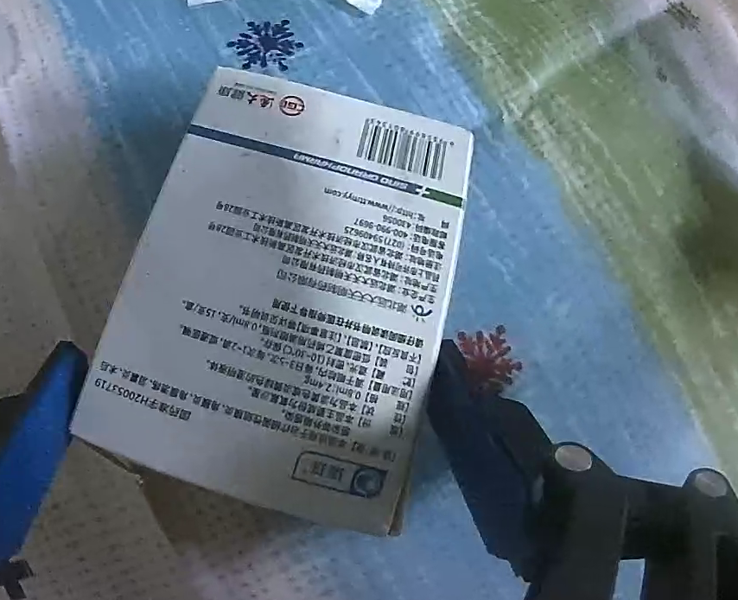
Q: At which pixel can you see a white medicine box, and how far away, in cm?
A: column 290, row 285, 11.1 cm
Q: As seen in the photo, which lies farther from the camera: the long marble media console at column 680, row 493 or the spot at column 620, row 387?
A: Not in view
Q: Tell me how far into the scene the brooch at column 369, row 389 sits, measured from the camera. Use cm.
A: Not found
